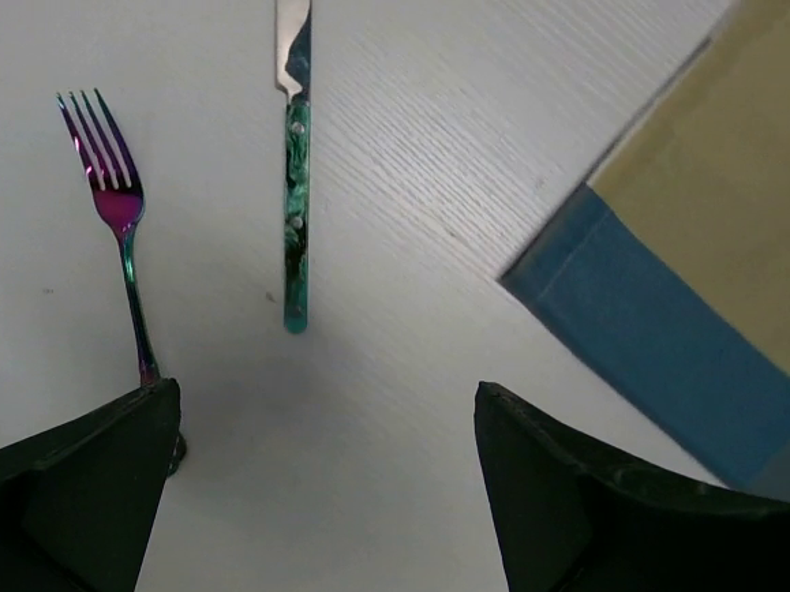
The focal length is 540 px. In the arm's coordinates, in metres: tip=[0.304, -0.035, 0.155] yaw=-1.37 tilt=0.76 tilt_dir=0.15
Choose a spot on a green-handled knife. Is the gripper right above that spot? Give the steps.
Green-handled knife: pixel (291, 82)
Where the gripper would land: (322, 330)
Gap right in the image ≈ -0.016 m
Gap up in the image ≈ 0.128 m
Image right, in the arm's axes = (cos(yaw), sin(yaw)) = (cos(-1.37), sin(-1.37)) = (0.199, -0.980)
Image up, in the arm's axes = (-sin(yaw), cos(yaw)) = (0.980, 0.199)
Move = gap right · image right + gap up · image up = -0.016 · (0.199, -0.980) + 0.128 · (0.980, 0.199) = (0.122, 0.041) m
New position = tip + move = (0.304, -0.035) + (0.122, 0.041) = (0.426, 0.006) m
Distance to move = √(0.122² + 0.041²) = 0.129 m
Lined up (within 0.02 m)? 0.129 ≥ 0.02, so no
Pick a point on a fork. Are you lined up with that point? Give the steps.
Fork: pixel (112, 173)
Where the gripper would land: (322, 330)
Gap right in the image ≈ -0.110 m
Gap up in the image ≈ 0.083 m
Image right, in the arm's axes = (cos(yaw), sin(yaw)) = (cos(-1.37), sin(-1.37)) = (0.199, -0.980)
Image up, in the arm's axes = (-sin(yaw), cos(yaw)) = (0.980, 0.199)
Move = gap right · image right + gap up · image up = -0.110 · (0.199, -0.980) + 0.083 · (0.980, 0.199) = (0.059, 0.124) m
New position = tip + move = (0.304, -0.035) + (0.059, 0.124) = (0.363, 0.089) m
Distance to move = √(0.059² + 0.124²) = 0.137 m
Lined up (within 0.02 m)? 0.137 ≥ 0.02, so no
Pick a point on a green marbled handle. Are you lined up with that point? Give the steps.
Green marbled handle: pixel (296, 198)
Where the gripper would land: (322, 330)
Gap right in the image ≈ -0.013 m
Gap up in the image ≈ 0.069 m
Image right, in the arm's axes = (cos(yaw), sin(yaw)) = (cos(-1.37), sin(-1.37)) = (0.199, -0.980)
Image up, in the arm's axes = (-sin(yaw), cos(yaw)) = (0.980, 0.199)
Move = gap right · image right + gap up · image up = -0.013 · (0.199, -0.980) + 0.069 · (0.980, 0.199) = (0.065, 0.026) m
New position = tip + move = (0.304, -0.035) + (0.065, 0.026) = (0.369, -0.009) m
Distance to move = √(0.065² + 0.026²) = 0.070 m
Lined up (within 0.02 m)? 0.070 ≥ 0.02, so no
